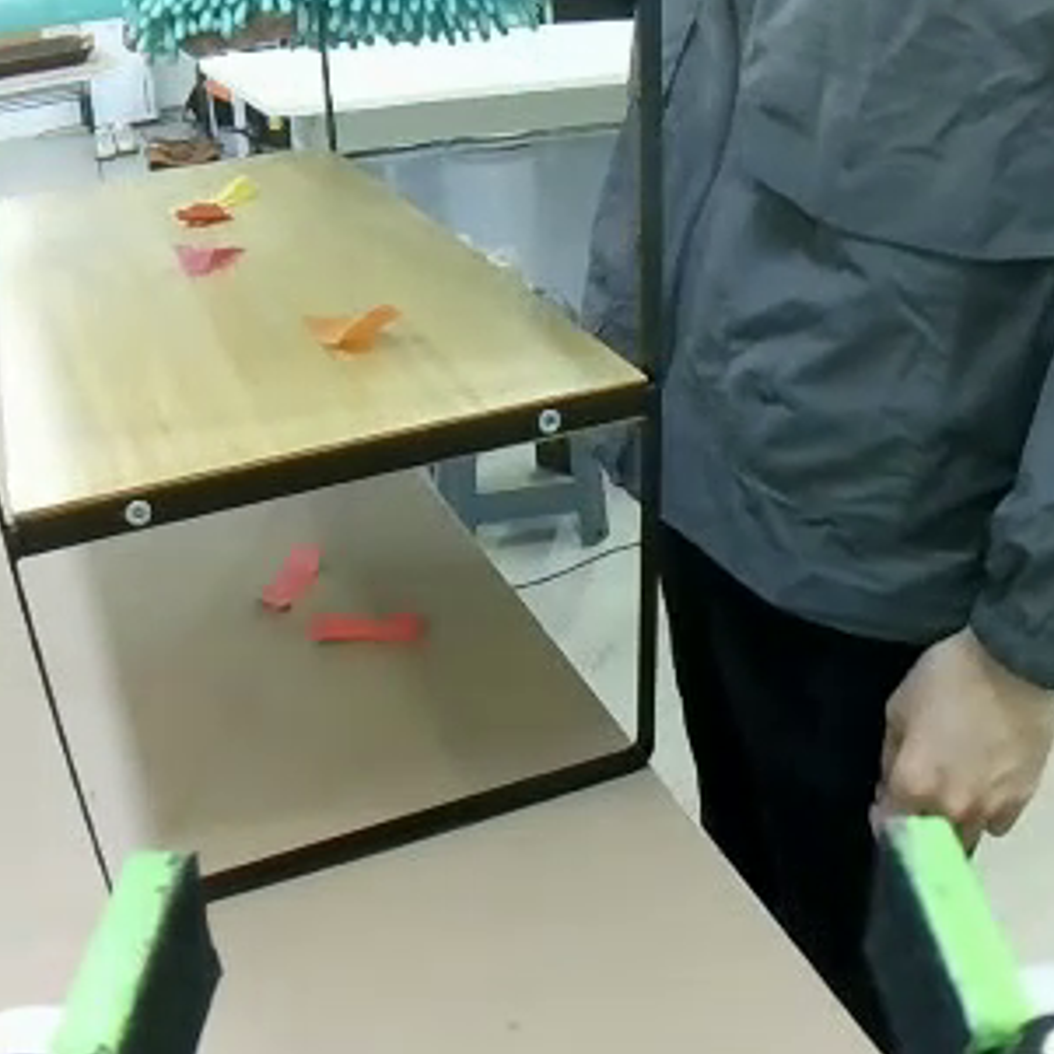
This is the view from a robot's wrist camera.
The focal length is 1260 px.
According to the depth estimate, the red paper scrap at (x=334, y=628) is fifty-seven centimetres from the camera.
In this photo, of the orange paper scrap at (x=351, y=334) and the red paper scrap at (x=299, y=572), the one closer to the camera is the orange paper scrap.
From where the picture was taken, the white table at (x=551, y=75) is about one hundred eighty-eight centimetres away.
